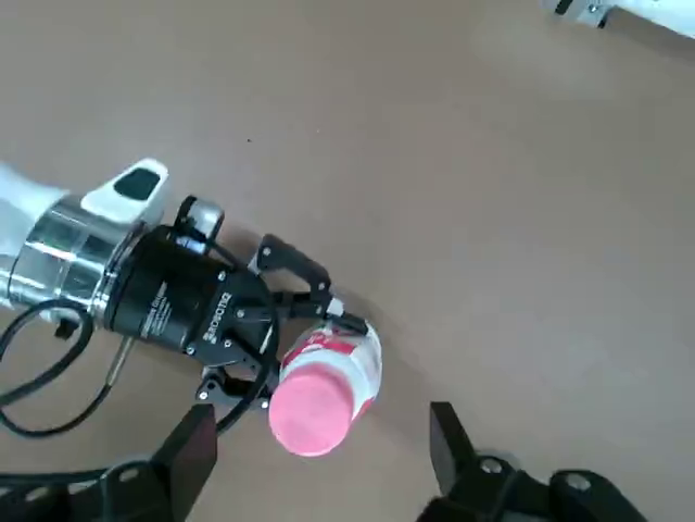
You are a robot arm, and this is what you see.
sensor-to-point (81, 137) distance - 44.0 cm
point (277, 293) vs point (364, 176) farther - point (364, 176)
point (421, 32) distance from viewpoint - 43.3 cm
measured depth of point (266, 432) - 39.8 cm
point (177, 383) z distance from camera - 40.8 cm
